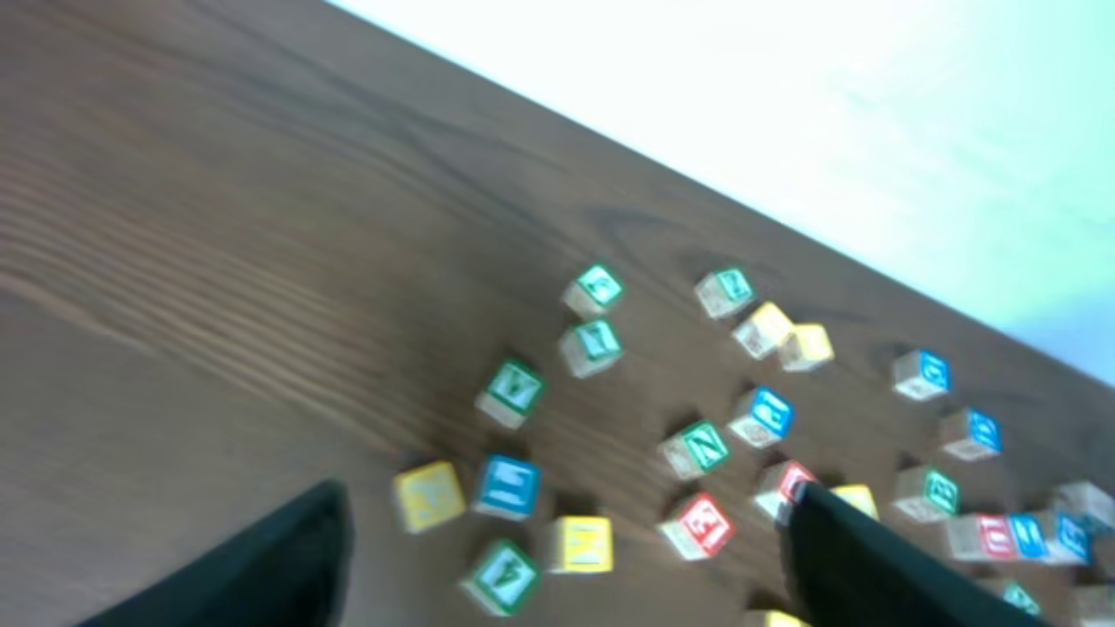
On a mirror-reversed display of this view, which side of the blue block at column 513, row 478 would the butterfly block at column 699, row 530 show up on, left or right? Left.
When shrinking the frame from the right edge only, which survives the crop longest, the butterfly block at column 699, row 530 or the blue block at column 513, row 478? The blue block.
